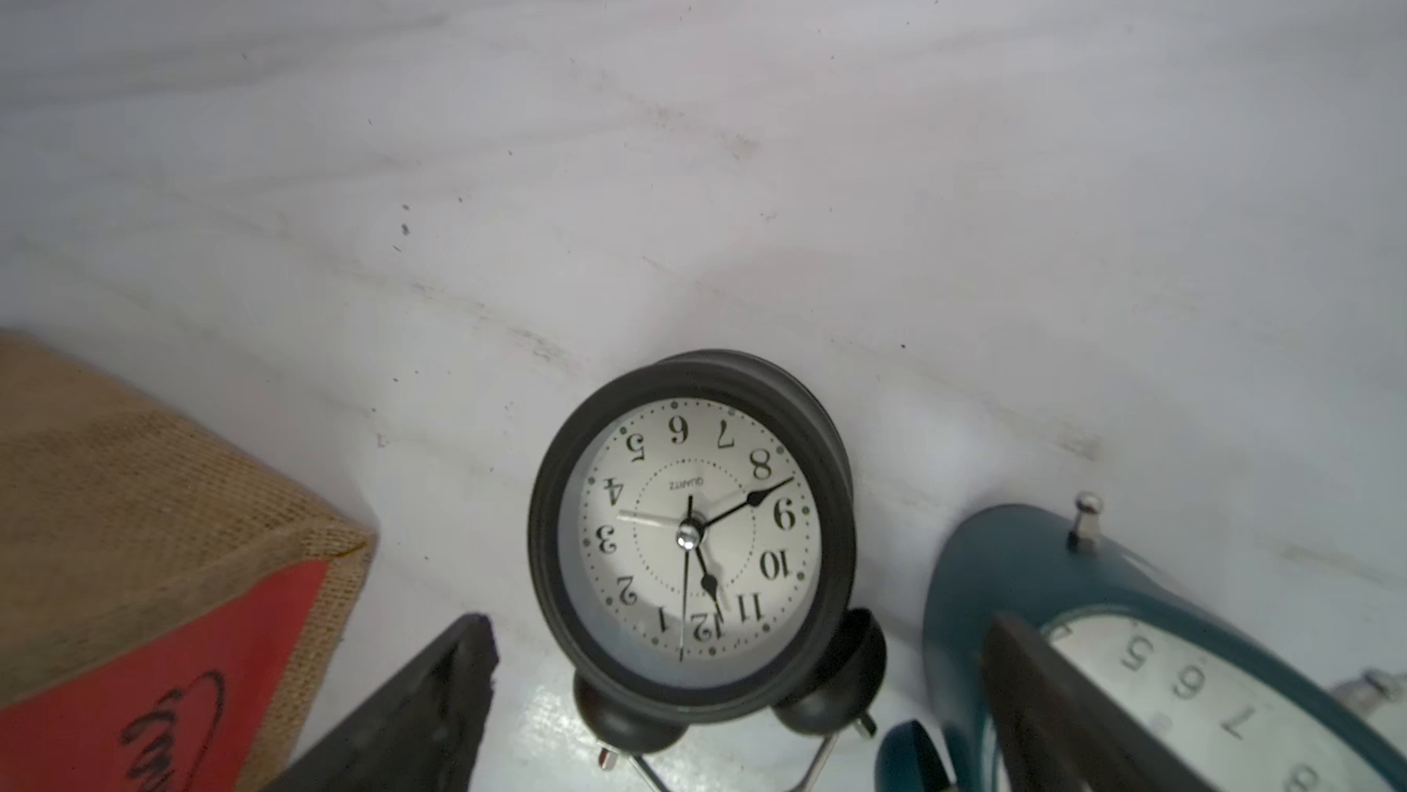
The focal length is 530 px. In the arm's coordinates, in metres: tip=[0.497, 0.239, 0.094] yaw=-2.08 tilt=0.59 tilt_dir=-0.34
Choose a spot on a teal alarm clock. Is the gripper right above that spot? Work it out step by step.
Teal alarm clock: pixel (1205, 682)
Going straight down, the gripper lands at: (752, 593)
Error right in the picture ≈ 0.095 m
Error up in the picture ≈ -0.010 m
Picture right, in the arm's axes = (cos(yaw), sin(yaw)) = (cos(-2.08), sin(-2.08)) = (-0.487, -0.873)
Picture up, in the arm's axes = (-sin(yaw), cos(yaw)) = (0.873, -0.487)
Move = error right × picture right + error up × picture up = 0.095 × (-0.487, -0.873) + (-0.010) × (0.873, -0.487) = (-0.055, -0.078) m
New position = tip + move = (0.497, 0.239) + (-0.055, -0.078) = (0.442, 0.161) m
Distance to move = √((-0.055)² + (-0.078)²) = 0.095 m
Lined up (within 0.02 m)? 0.095 ≥ 0.02, so no
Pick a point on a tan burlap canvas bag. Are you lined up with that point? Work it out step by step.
Tan burlap canvas bag: pixel (161, 623)
Going straight down, the gripper lands at: (752, 593)
Error right in the picture ≈ -0.150 m
Error up in the picture ≈ -0.012 m
Picture right, in the arm's axes = (cos(yaw), sin(yaw)) = (cos(-2.08), sin(-2.08)) = (-0.487, -0.873)
Picture up, in the arm's axes = (-sin(yaw), cos(yaw)) = (0.873, -0.487)
Move = error right × picture right + error up × picture up = -0.150 × (-0.487, -0.873) + (-0.012) × (0.873, -0.487) = (0.063, 0.137) m
New position = tip + move = (0.497, 0.239) + (0.063, 0.137) = (0.560, 0.376) m
Distance to move = √(0.063² + 0.137²) = 0.151 m
Lined up (within 0.02 m)? 0.151 ≥ 0.02, so no
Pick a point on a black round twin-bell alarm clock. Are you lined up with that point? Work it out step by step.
Black round twin-bell alarm clock: pixel (692, 544)
Going straight down, the gripper lands at: (752, 593)
Error right in the picture ≈ -0.015 m
Error up in the picture ≈ 0.010 m
Picture right, in the arm's axes = (cos(yaw), sin(yaw)) = (cos(-2.08), sin(-2.08)) = (-0.487, -0.873)
Picture up, in the arm's axes = (-sin(yaw), cos(yaw)) = (0.873, -0.487)
Move = error right × picture right + error up × picture up = -0.015 × (-0.487, -0.873) + 0.010 × (0.873, -0.487) = (0.016, 0.008) m
New position = tip + move = (0.497, 0.239) + (0.016, 0.008) = (0.513, 0.247) m
Distance to move = √(0.016² + 0.008²) = 0.018 m
Lined up (within 0.02 m)? 0.018 < 0.02, so yes
